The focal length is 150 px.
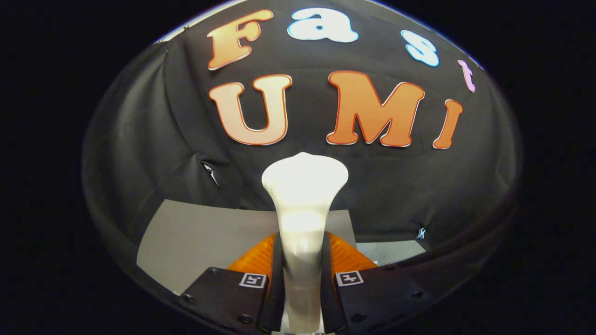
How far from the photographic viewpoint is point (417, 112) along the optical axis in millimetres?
465

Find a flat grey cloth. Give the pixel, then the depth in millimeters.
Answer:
(205, 237), 231 millimeters

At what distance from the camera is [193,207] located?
0.297 metres

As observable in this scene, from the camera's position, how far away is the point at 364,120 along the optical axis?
1.782ft

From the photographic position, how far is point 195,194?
71.6 cm

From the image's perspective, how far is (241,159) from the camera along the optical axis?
759 millimetres

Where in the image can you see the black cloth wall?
(139,139)

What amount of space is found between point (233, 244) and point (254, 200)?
786mm

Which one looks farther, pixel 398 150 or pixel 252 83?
pixel 398 150

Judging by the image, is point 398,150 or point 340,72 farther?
point 398,150

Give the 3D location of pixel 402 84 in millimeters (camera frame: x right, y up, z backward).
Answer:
(403, 395, -398)

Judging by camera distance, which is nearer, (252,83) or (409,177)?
(252,83)

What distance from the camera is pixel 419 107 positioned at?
44.7 cm

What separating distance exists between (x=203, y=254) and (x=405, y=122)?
33.03 inches

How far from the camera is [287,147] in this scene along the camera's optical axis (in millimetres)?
678

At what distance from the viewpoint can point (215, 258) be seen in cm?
19.3

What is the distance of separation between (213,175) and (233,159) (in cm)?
21.6

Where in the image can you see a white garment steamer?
(302, 204)

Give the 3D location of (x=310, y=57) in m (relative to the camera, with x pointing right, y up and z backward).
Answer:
(0.032, 0.478, -0.402)

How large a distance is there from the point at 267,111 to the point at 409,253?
2156 millimetres
